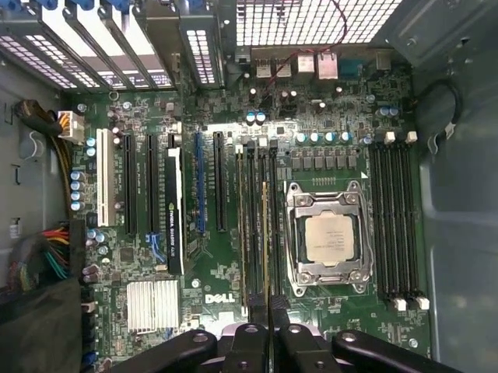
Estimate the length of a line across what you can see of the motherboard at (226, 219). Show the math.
Actual size ≈ 30.4 cm
Endpoints: (87, 227), (419, 210)
Size in pixels = √((419 - 87)² + (227 - 210)²) = 332 px
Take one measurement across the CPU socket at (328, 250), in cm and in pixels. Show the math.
Actual size ≈ 8.3 cm
Endpoints: (325, 192), (331, 284)
Size in pixels = √((331 - 325)² + (284 - 192)²) = 92 px
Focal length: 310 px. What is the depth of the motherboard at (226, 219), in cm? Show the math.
Distance from the camera = focal length × actual size / size in pixels = 310 × 30.4 / 332 = 28.4 cm
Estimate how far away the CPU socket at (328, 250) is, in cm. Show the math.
Distance from the camera = focal length × actual size / size in pixels = 310 × 8.3 / 92 = 28.0 cm
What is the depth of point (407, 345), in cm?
27.9
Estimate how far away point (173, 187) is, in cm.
21.3
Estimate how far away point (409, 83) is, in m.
0.294
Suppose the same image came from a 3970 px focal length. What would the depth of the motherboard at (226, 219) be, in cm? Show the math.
Distance from the camera = focal length × actual size / size in pixels = 3970 × 30.4 / 332 = 363.5 cm
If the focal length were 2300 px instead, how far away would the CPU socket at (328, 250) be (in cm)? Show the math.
Distance from the camera = focal length × actual size / size in pixels = 2300 × 8.3 / 92 = 207.5 cm
